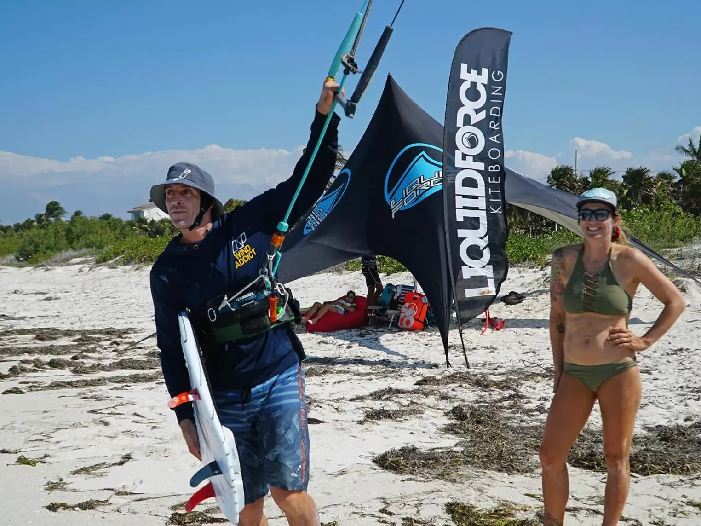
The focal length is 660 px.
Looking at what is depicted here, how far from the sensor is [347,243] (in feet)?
29.5

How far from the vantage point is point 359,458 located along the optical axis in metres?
4.47

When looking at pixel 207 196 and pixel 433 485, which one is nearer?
pixel 207 196

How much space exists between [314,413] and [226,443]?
11.1 feet

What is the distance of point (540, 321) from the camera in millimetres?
9165

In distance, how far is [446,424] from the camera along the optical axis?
5.24 m

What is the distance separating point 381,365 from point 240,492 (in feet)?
17.3

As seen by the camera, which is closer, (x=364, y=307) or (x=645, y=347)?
(x=645, y=347)

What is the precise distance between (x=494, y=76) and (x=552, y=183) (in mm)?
20556

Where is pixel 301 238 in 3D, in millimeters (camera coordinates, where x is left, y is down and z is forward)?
(716, -359, 9500)

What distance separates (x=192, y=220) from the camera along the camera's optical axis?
2616mm

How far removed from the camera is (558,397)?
9.65 feet

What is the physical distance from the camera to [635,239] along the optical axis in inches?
339

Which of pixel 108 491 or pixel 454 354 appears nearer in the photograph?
pixel 108 491

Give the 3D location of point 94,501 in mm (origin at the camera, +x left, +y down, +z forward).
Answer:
(1431, 1334, 3663)

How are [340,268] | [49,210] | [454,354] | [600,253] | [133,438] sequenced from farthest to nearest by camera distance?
[49,210]
[340,268]
[454,354]
[133,438]
[600,253]

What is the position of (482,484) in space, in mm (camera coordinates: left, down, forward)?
(-779, 1310, 3892)

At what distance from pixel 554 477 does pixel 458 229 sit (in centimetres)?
444

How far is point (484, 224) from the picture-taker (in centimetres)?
717

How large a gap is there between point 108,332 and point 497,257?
691cm

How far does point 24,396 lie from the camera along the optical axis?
20.9ft

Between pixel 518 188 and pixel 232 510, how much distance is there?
7.59m

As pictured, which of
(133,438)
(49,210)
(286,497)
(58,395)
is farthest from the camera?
(49,210)
